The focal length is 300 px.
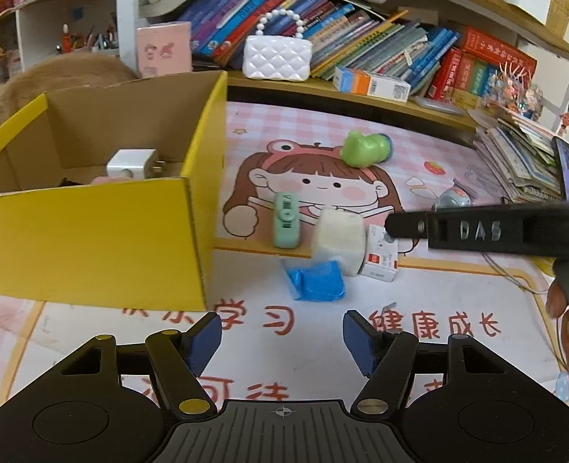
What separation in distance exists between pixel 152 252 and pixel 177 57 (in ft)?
1.218

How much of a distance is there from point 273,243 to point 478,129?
1.723ft

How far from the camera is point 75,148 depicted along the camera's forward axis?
1.036ft

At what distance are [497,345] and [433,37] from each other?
596mm

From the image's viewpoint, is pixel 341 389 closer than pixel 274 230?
Yes

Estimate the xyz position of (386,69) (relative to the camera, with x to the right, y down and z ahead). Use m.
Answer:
(0.209, -0.336, 0.538)

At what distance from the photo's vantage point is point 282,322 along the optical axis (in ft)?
0.715

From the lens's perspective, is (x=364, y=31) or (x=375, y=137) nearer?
(x=375, y=137)

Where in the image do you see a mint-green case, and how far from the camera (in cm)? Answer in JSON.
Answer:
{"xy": [286, 220], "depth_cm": 27.5}

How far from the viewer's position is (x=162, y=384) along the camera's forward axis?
0.065 meters

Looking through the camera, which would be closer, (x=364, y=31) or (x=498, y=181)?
(x=498, y=181)

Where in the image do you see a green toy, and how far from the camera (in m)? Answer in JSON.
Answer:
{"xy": [363, 148], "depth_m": 0.364}

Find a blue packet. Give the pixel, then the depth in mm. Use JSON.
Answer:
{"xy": [316, 281], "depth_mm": 222}

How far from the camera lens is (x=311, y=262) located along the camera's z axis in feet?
0.866

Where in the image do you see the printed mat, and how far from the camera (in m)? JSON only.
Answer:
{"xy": [426, 289], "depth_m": 0.254}

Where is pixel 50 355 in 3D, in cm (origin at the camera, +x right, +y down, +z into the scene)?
(-17.9, 9.2, 16.6)

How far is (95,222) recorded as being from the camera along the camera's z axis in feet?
0.464

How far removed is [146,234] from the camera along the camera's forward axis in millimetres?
155

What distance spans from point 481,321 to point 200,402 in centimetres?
26.9

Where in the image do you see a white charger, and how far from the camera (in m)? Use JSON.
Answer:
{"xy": [131, 164], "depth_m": 0.303}

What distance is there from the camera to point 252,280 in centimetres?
24.4

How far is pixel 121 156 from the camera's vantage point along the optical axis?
0.312 m

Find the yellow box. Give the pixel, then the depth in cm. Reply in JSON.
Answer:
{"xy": [80, 232], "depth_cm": 14.4}
